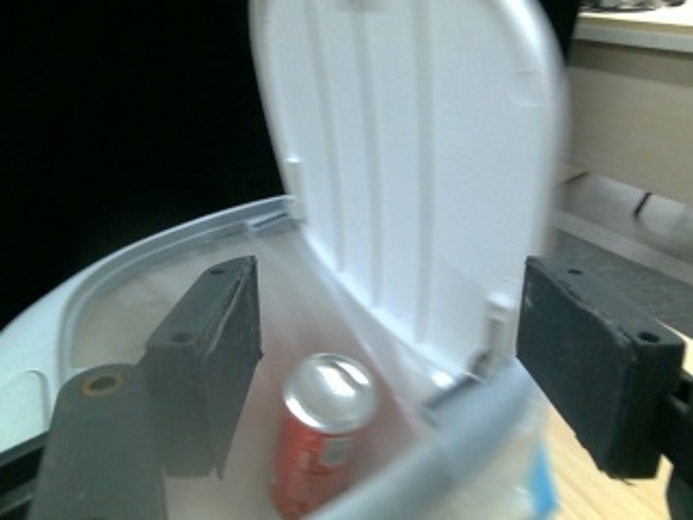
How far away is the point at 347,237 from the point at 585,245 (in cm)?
189.7

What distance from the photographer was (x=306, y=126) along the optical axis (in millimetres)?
226

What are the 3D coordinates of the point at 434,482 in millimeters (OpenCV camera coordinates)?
(25, 63, 134)

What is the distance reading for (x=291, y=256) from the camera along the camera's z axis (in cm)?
26.4

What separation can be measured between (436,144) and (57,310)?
170 millimetres

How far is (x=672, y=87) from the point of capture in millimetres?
1445

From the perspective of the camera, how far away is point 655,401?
70 millimetres

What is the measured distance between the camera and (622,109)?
158.7 centimetres

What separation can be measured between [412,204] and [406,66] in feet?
0.164

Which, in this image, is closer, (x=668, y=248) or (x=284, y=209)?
(x=284, y=209)

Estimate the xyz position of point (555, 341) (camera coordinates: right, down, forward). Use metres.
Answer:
(0.039, 0.015, 0.088)

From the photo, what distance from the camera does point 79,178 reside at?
85.8cm

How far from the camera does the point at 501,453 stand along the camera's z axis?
0.151 meters

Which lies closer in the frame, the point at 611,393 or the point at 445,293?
the point at 611,393

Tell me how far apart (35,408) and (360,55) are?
0.552 feet

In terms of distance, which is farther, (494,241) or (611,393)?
(494,241)

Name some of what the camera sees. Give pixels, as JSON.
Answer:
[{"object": "can", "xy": [321, 434]}]

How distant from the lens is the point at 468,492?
0.141 metres
